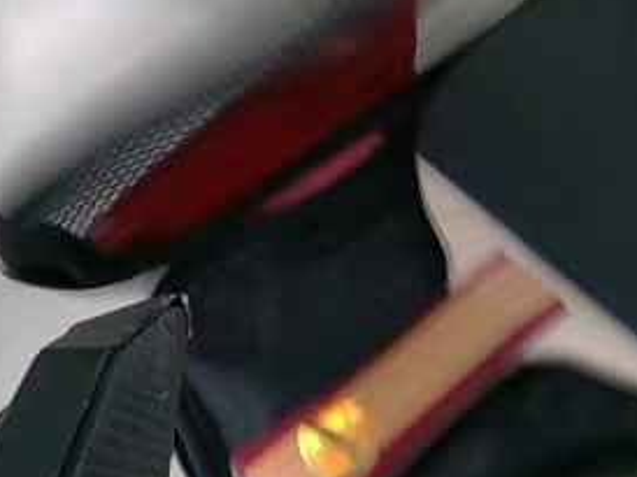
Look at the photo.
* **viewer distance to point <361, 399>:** 9 in
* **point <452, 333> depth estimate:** 10 in
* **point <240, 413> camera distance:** 10 in
